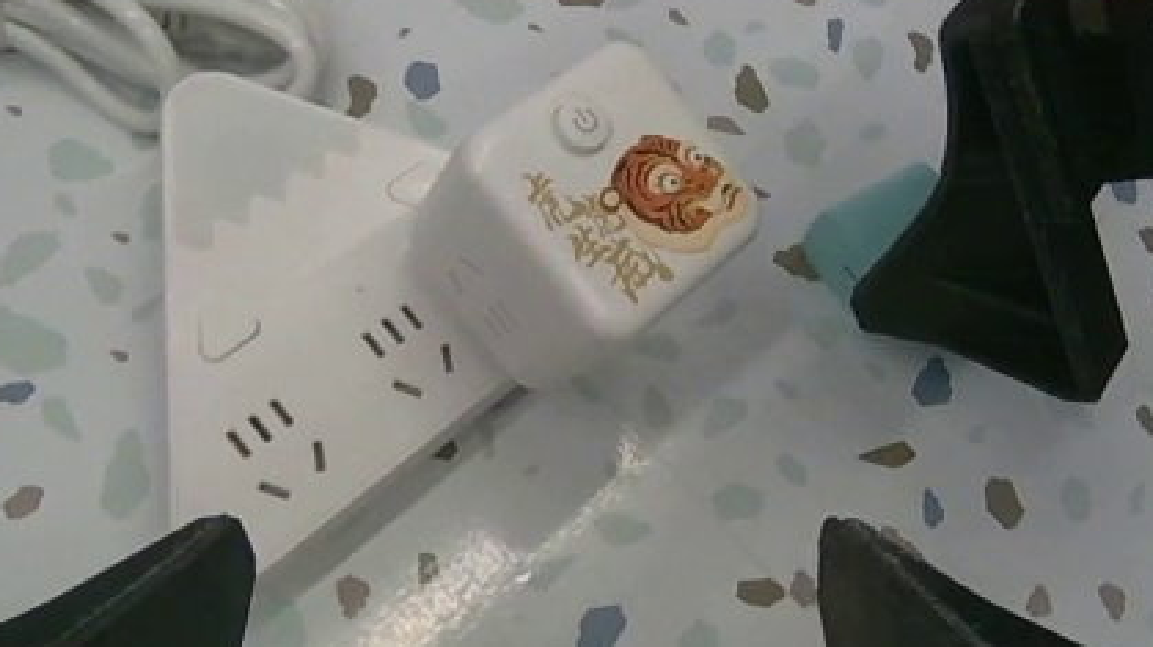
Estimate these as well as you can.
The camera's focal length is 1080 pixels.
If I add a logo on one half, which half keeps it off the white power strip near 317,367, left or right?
right
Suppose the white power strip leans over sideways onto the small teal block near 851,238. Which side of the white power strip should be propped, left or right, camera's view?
right
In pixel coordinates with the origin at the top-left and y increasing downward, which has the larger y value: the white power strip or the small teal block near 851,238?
the white power strip
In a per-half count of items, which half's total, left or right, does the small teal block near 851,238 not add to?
left
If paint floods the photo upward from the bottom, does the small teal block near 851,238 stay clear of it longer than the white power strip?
yes
